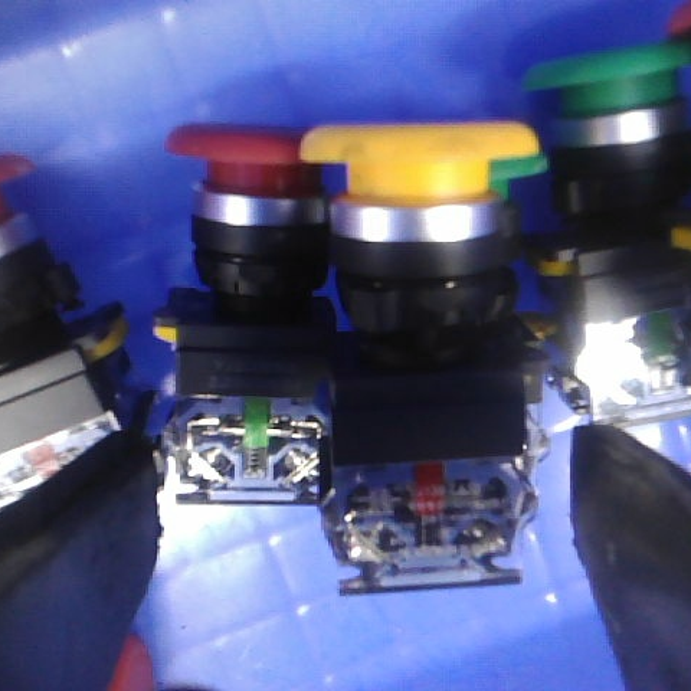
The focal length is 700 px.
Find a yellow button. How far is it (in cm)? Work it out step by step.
Pixel: (399, 164)
Edges: (419, 125), (421, 204)
Span in pixels = √((421 − 419)² + (204 − 125)²) = 79 px
Real span ≈ 1.2 cm
Distance = focal length × real span ÷ span in pixels = 700 × 1.2 ÷ 79 = 10.6 cm
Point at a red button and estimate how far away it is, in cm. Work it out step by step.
Pixel: (252, 161)
Edges: (242, 194), (246, 127)
Span in pixels = √((246 − 242)² + (194 − 127)²) = 67 px
Real span ≈ 1.3 cm
Distance = focal length × real span ÷ span in pixels = 700 × 1.3 ÷ 67 = 13.6 cm
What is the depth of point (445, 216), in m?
0.11
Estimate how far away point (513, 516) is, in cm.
12.4
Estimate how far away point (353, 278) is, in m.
0.12
